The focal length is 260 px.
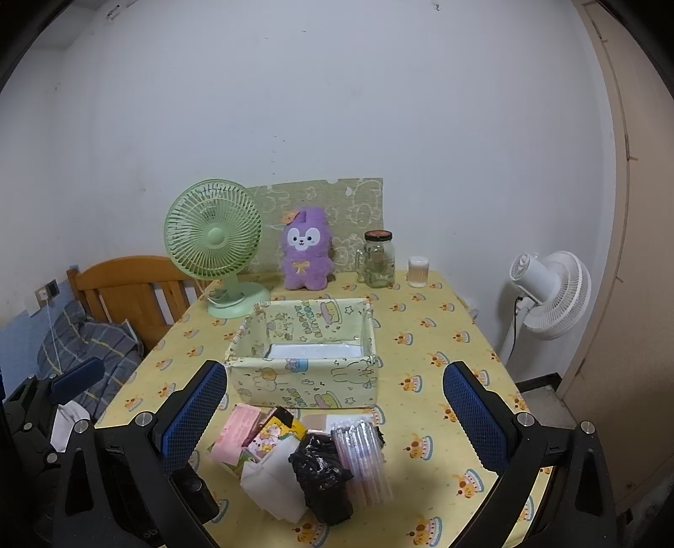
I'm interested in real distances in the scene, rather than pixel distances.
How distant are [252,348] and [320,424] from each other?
0.520 feet

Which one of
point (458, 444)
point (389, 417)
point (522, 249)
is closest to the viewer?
point (458, 444)

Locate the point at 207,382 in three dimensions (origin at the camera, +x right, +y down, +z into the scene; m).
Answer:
(-0.051, 0.038, 0.090)

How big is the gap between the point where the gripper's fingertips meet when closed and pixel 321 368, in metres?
0.18

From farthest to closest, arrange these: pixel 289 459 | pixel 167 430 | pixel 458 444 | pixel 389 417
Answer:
1. pixel 389 417
2. pixel 458 444
3. pixel 289 459
4. pixel 167 430

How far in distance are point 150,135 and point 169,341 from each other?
27.14 inches

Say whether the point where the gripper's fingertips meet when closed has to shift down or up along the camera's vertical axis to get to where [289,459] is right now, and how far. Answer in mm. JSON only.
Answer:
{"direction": "down", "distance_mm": 142}

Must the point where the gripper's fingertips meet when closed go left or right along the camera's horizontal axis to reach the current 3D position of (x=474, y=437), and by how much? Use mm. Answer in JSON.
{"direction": "right", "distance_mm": 50}

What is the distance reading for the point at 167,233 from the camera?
43.3cm

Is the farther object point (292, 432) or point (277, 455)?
point (292, 432)

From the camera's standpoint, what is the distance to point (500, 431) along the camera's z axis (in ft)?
0.20

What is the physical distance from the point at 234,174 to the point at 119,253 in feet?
2.03

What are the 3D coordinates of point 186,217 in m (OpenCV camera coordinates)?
(-0.292, -0.141, 0.438)

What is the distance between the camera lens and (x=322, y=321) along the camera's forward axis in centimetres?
44.2

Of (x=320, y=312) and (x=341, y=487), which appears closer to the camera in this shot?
(x=341, y=487)

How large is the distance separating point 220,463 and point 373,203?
69.2cm

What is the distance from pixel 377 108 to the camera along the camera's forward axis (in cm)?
58.1

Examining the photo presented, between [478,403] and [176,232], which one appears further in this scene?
[176,232]

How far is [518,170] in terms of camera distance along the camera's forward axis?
0.61m

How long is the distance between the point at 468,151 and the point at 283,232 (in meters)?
0.59

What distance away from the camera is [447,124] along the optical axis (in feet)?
1.91

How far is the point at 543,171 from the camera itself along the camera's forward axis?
1.969 ft

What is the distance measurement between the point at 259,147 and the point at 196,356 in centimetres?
56.9

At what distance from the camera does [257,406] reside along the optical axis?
0.35 meters

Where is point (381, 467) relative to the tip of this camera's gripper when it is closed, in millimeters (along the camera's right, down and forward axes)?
(46, 149, 91)

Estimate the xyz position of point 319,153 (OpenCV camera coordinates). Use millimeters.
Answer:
(-44, -371, 645)

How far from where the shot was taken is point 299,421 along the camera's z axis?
0.29m
